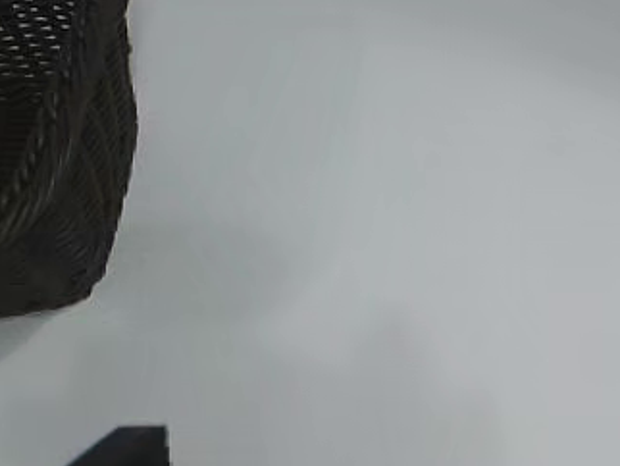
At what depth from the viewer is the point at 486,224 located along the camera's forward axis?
42.9 cm

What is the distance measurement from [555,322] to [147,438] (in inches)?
11.67

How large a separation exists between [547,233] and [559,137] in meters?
0.060

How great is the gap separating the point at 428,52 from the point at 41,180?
8.75 inches

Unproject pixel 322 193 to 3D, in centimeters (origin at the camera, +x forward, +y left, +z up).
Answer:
(46.0, -0.6, 1.8)

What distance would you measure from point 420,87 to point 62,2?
0.172 metres

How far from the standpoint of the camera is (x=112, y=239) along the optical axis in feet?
1.534

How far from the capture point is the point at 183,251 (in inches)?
17.90

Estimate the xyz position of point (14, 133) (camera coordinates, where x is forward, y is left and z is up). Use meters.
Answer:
(0.528, 0.148, 0.050)

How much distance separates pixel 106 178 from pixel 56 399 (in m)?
0.100

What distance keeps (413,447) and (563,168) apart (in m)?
0.155

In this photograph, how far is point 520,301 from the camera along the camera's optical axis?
39.9 cm

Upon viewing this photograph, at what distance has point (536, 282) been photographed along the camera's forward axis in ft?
1.324

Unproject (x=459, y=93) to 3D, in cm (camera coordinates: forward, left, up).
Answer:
(48.7, -7.4, 7.0)

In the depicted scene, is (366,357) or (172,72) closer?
(366,357)

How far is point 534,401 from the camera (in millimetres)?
367

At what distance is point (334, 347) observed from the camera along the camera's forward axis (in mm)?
402

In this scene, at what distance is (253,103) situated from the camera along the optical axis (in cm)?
51.2

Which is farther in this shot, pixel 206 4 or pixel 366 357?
pixel 206 4

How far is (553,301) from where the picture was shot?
0.395 meters

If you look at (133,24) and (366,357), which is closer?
(366,357)
